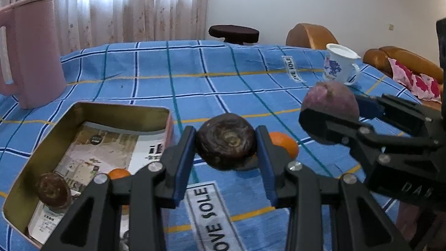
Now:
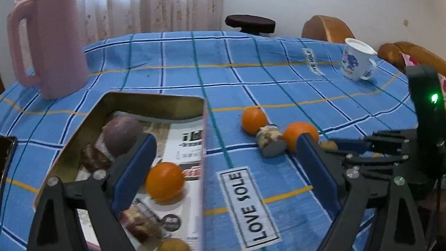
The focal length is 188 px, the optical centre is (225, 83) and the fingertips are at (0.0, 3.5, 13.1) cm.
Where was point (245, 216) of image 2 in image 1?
[210, 234]
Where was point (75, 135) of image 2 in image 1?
[41, 145]
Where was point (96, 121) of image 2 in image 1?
[66, 131]
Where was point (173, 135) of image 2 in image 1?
[140, 148]
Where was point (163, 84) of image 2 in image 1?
[135, 95]
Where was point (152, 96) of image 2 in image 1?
[121, 106]
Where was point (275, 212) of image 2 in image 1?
[244, 231]
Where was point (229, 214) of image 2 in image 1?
[193, 232]
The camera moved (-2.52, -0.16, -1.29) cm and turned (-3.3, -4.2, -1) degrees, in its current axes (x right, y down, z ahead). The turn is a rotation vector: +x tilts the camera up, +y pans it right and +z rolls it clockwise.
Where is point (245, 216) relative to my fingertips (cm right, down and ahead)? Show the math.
Match in image 1: (210, 234)
Lens distortion: too large to triangulate
Estimated depth: about 14.6 cm
Right of the camera: about 1.9 cm
Down from the camera: about 12.6 cm
From the fingertips = (right, down, depth) - fingertips = (1.9, 12.6, 14.6) - (0.0, 3.5, 13.1) = (1.9, 9.1, 1.5) cm
Between the fingers? no
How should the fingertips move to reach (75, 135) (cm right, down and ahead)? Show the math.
Match in image 1: (41, 145)
Lens distortion: too large to triangulate
Estimated depth: about 15.3 cm
Right of the camera: about -16.6 cm
Down from the camera: about 5.7 cm
From the fingertips = (right, down, depth) - fingertips = (-16.6, 5.7, 15.3) - (0.0, 3.5, 13.1) = (-16.6, 2.2, 2.2) cm
Between the fingers? no
